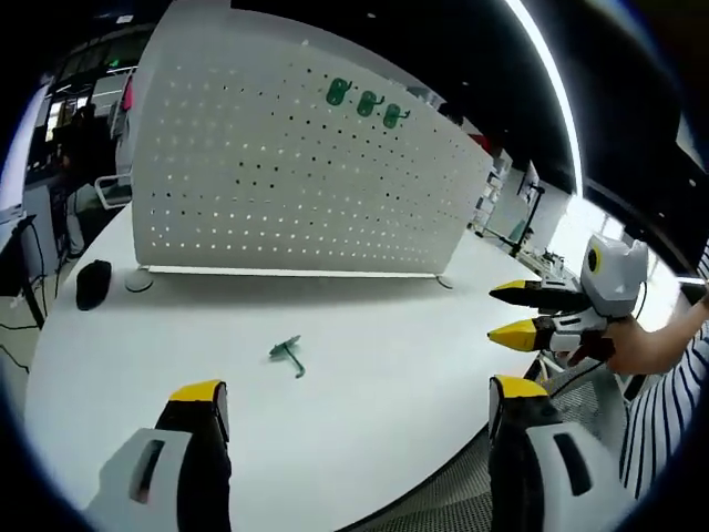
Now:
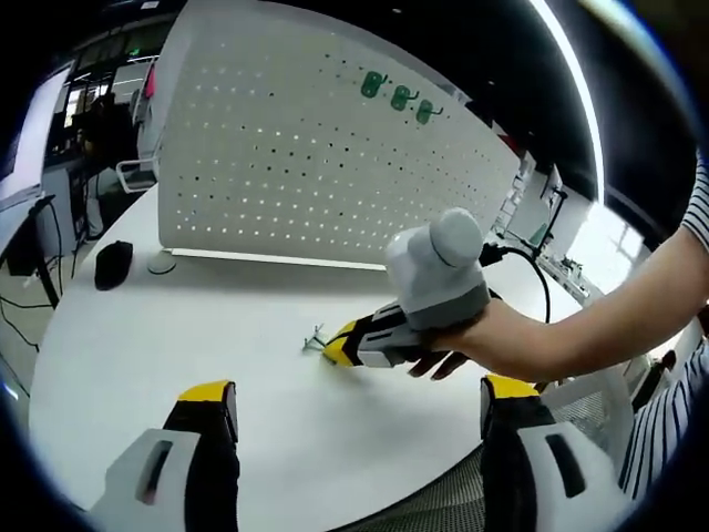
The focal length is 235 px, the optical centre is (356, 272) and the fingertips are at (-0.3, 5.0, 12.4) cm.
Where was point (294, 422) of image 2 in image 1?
[277, 429]
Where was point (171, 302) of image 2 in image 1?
[149, 319]
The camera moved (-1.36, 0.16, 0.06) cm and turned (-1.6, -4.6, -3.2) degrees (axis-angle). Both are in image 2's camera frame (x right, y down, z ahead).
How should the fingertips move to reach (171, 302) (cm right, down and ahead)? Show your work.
Match in image 1: (149, 319)
Lens distortion: too large to triangulate
Estimated depth ≈ 22.7 cm
Right of the camera ≈ -23.4 cm
Down from the camera ≈ 3.7 cm
Offset = (right, down, depth) − fingertips = (-23.4, 3.7, 22.7) − (-0.3, 5.0, 12.4) = (-23.1, -1.3, 10.3) cm
Between the fingers? no
